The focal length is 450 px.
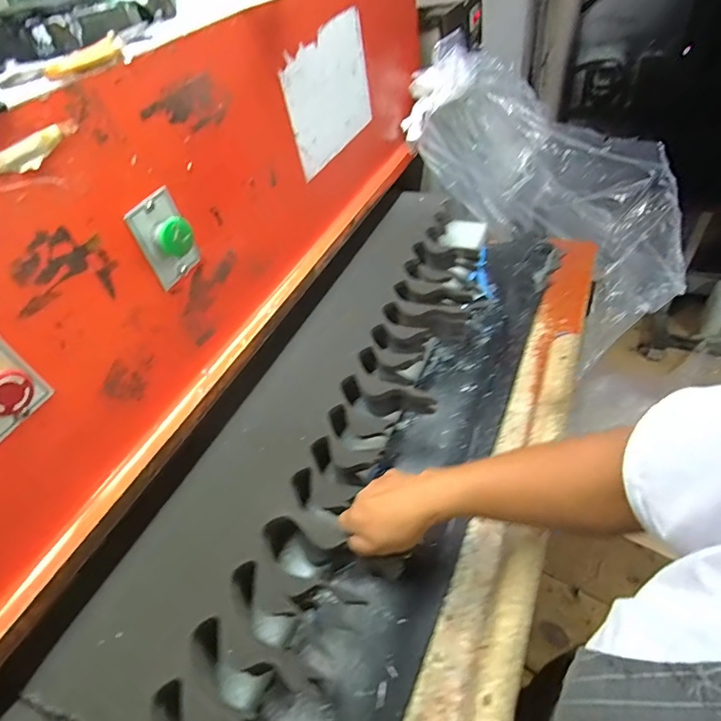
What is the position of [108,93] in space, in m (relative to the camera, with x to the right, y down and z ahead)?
(-0.219, -0.233, 0.396)

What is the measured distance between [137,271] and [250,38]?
296 mm

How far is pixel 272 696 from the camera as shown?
475mm

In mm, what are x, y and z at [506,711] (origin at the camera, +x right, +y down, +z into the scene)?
(126, 302, 391)

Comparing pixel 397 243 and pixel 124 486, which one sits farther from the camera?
pixel 397 243

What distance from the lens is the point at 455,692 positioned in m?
0.439

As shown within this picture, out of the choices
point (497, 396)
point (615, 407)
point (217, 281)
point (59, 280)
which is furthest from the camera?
point (615, 407)

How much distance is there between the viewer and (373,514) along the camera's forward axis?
1.523 feet

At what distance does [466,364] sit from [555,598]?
0.907 metres

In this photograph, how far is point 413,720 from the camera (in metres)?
0.428

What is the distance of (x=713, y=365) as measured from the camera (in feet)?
6.469

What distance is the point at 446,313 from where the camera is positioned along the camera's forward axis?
0.727 metres

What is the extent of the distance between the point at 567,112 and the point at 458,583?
1.802 meters

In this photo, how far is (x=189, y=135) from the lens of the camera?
0.479m

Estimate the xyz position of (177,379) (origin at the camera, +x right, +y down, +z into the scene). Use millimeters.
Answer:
(-218, 22, 544)

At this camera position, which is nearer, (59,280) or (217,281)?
(59,280)

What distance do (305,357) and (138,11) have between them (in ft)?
1.476

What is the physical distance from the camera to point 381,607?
19.89 inches

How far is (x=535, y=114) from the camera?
2.995 ft

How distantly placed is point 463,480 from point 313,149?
0.530 meters

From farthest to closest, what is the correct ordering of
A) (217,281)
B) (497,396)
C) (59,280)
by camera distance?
(497,396), (217,281), (59,280)

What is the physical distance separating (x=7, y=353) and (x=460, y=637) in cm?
49.8

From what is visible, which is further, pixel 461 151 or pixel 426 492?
pixel 461 151
